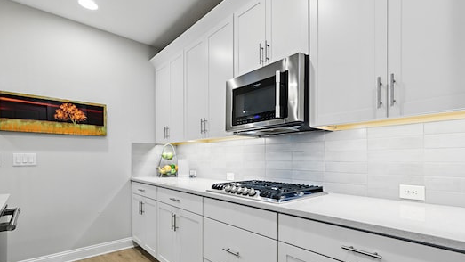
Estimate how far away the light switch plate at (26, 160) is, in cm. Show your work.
Edge pixels: (12, 159), (36, 159)
True size ≈ 25.0 cm
Size in the image = 36 - 12 = 24 px
Focal length ≈ 250 px
Distance = focal length * true size / size in the image = 250 * 25.0 / 24 = 260.4 cm
